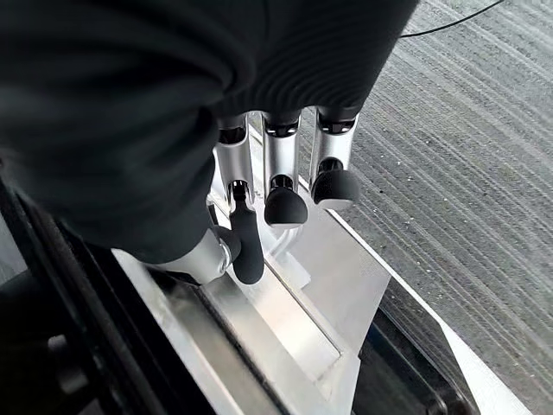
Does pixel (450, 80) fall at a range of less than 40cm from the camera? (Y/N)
N
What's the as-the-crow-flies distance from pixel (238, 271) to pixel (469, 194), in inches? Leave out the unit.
27.0
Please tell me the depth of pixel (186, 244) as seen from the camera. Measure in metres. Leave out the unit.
0.077
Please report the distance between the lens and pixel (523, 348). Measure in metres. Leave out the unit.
0.502
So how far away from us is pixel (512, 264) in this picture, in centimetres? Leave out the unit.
57.5
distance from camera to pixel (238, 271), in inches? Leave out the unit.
5.3
